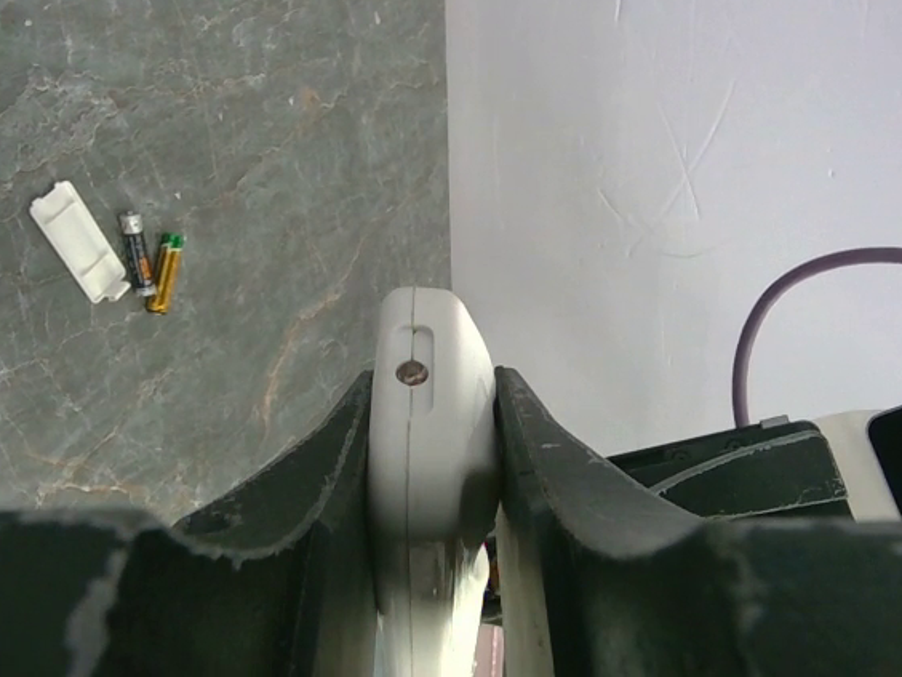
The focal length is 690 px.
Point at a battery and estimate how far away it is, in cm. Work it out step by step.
Location: (133, 228)
Edge pixels: (131, 214), (145, 296)
Span in pixels = sqrt((145 - 131)^2 + (296 - 214)^2) = 83 px
Actual span ≈ 4.2 cm
Depth = focal length * actual span / span in pixels = 690 * 4.2 / 83 = 34.9 cm
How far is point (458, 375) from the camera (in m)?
0.113
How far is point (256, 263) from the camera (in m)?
0.440
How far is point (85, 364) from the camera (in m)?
0.327
